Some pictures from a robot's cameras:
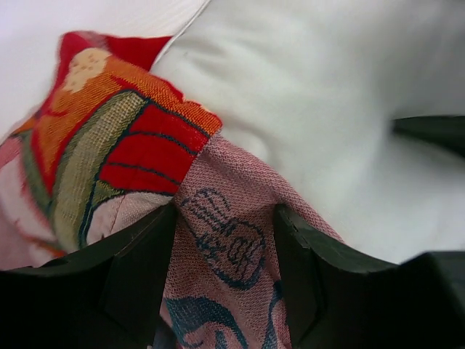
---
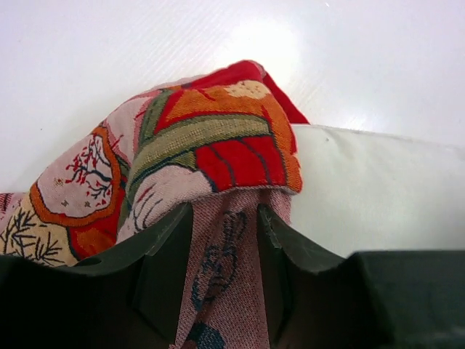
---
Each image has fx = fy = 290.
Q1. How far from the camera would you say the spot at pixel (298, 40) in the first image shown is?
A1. 6.9 in from the camera.

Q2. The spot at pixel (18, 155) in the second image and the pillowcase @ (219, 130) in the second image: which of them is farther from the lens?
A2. Probably the spot at pixel (18, 155) in the second image.

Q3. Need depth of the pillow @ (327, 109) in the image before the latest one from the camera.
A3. Roughly 7.0 in from the viewpoint.

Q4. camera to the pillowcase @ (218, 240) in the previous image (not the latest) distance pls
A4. About 5.6 in from the camera.

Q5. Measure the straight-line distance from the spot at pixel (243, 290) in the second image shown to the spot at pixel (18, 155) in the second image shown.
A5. 9.6 in

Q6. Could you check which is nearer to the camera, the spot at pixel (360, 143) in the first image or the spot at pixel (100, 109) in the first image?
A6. The closer one is the spot at pixel (100, 109) in the first image.

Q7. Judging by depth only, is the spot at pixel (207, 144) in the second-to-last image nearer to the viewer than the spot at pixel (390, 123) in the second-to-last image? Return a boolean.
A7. true

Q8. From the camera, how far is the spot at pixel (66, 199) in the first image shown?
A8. Looks like 6.0 in.

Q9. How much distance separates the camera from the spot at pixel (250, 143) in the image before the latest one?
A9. The spot at pixel (250, 143) in the image before the latest one sits about 6.6 in away.

